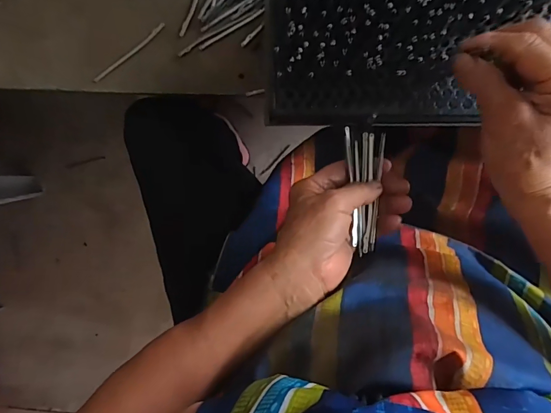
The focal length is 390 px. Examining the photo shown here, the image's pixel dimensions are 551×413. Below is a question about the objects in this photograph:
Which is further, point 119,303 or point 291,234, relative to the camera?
point 119,303

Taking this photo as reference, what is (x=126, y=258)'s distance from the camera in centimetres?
107.3

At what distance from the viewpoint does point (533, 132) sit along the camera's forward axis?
0.25 metres

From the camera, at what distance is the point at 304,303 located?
0.30 meters

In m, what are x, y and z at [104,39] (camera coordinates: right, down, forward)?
(-0.203, -0.198, 0.466)

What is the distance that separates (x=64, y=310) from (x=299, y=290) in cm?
95.9

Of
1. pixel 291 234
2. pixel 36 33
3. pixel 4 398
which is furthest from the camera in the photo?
pixel 4 398

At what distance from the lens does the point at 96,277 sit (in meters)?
1.05

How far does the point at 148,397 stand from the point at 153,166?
0.31 metres

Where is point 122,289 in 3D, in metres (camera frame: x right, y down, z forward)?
(-0.425, 0.232, 1.070)

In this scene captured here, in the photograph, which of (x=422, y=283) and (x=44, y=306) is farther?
(x=44, y=306)

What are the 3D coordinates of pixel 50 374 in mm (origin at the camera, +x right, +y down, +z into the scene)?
(-608, 455, 1039)

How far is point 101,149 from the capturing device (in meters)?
1.03

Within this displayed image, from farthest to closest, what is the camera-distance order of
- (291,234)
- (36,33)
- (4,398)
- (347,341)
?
(4,398) → (36,33) → (291,234) → (347,341)

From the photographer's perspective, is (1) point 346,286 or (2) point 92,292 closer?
(1) point 346,286

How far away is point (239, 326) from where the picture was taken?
11.52 inches

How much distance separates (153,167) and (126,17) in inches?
7.05

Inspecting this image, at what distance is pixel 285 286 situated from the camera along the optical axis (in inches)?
11.41

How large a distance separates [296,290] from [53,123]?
956mm

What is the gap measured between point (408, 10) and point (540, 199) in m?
0.18

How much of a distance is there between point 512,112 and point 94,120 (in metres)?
0.99

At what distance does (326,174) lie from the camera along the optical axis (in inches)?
13.38

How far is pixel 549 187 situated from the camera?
0.27 metres
